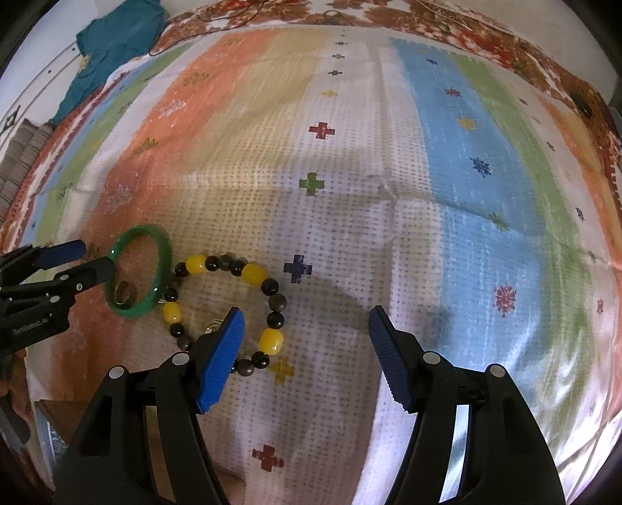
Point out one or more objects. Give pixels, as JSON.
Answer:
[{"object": "beaded bracelet", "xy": [229, 307]}, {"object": "green bangle", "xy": [140, 272]}, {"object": "small metal ring", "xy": [124, 293]}]

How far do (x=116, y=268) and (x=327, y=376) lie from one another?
0.18 metres

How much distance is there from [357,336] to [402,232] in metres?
0.07

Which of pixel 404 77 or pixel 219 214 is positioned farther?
pixel 404 77

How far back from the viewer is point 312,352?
11.8cm

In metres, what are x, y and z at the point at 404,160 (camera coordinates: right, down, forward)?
(0.069, -0.069, 0.157)

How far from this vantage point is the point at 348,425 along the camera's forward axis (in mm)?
101

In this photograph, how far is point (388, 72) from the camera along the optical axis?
0.21 metres

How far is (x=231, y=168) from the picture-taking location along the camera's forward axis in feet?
0.54

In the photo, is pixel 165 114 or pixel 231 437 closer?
pixel 231 437

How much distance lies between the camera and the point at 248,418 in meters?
0.11

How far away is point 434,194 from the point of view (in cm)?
14.6

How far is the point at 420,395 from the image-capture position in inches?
2.40

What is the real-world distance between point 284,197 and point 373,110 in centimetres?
12.0

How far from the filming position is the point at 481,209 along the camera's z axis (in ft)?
0.47

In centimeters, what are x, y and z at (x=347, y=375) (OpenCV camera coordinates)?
(1.9, 6.3, 11.2)

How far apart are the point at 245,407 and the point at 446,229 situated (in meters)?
0.16
